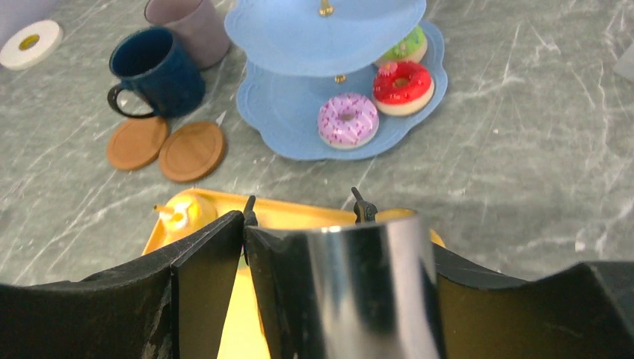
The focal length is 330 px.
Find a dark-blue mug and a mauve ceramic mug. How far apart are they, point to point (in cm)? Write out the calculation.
Dark-blue mug: at (148, 50), depth ≈ 43.4 cm
Mauve ceramic mug: at (190, 16), depth ≈ 41.2 cm
Difference in the image plane ≈ 7.4 cm
Depth difference = 43.4 − 41.2 = 2.2 cm
Distance = √(difference in the image plane² + depth difference²) = √(7.4² + 2.2²) = 7.7 cm
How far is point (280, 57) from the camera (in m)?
0.303
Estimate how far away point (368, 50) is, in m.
0.288
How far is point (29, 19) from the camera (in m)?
0.660
